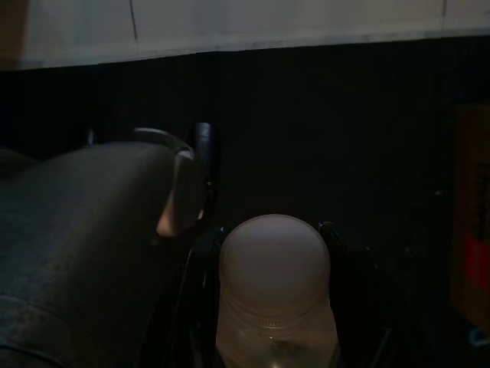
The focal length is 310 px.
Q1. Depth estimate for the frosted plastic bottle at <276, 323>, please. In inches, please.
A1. Roughly 3.4 inches.

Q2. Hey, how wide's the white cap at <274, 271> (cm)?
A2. Around 3.2 centimeters, I'd say.

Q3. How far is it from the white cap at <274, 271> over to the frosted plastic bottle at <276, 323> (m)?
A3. The distance is about 0.015 meters.

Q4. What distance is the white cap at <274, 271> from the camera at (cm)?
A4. Around 8.7 centimeters.

